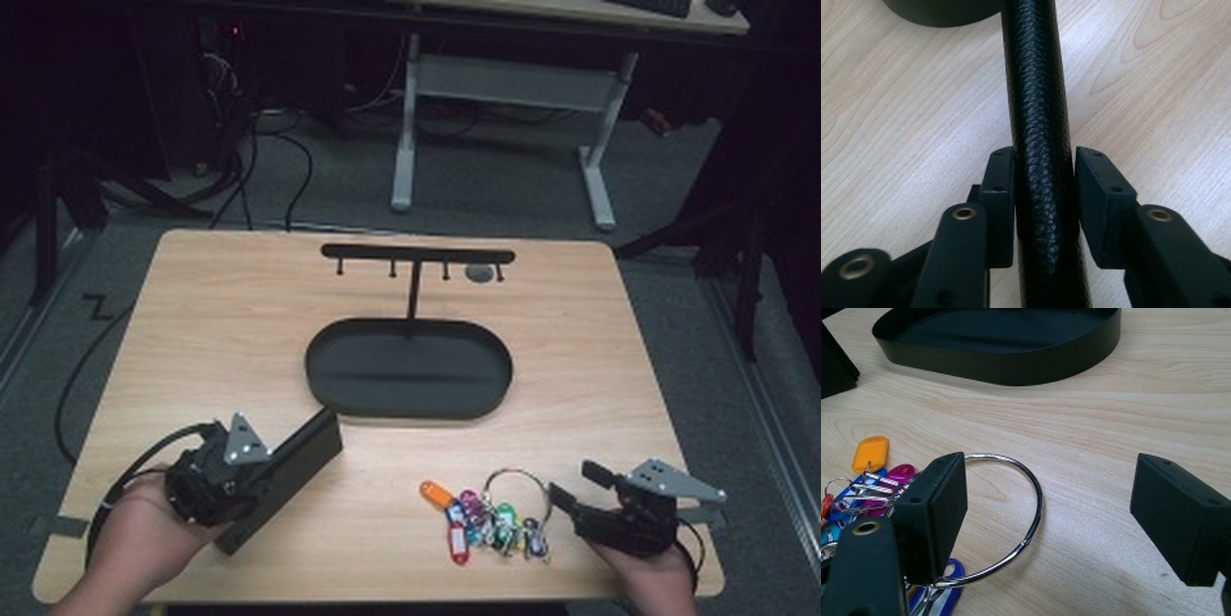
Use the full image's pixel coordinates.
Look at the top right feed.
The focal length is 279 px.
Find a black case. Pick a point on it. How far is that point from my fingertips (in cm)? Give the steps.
Where the fingertips would meet: at (1042, 172), depth ~ 11.4 cm
Black case: at (1038, 129), depth ~ 9.7 cm
Ahead = object depth - fingertip depth = 9.7 - 11.4 = -1.7 cm
Right of the fingertips ~ -0.3 cm
Down from the fingertips ~ -1.6 cm
Distance = sqrt(ahead**2 + right**2 + down**2) = sqrt((-1.7)**2 + (-0.3)**2 + (-1.6)**2) = 2.4 cm
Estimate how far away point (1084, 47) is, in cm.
20.0
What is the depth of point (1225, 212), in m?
0.16
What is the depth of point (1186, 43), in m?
0.19
